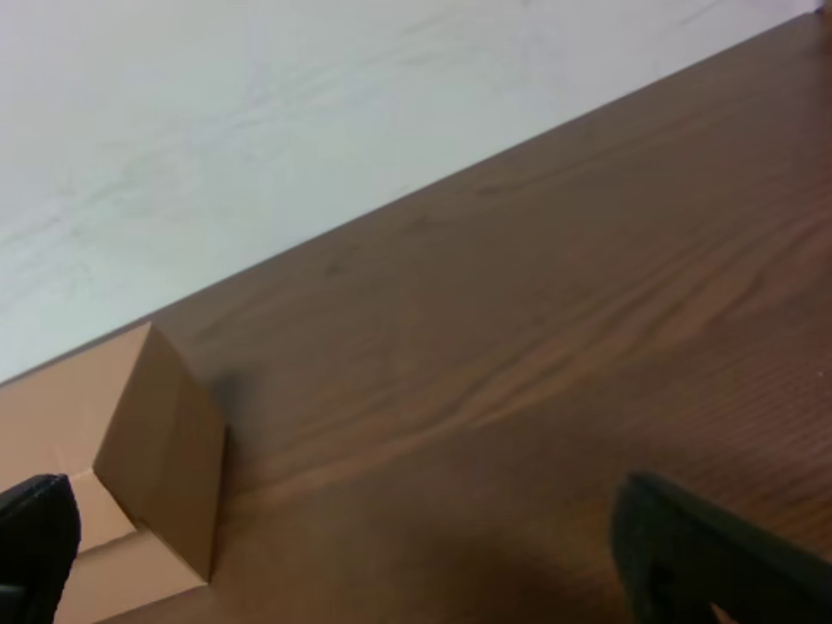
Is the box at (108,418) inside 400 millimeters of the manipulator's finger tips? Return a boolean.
true
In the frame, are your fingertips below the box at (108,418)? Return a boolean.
true
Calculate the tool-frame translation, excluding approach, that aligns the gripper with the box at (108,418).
left by 119 millimeters and down by 98 millimeters
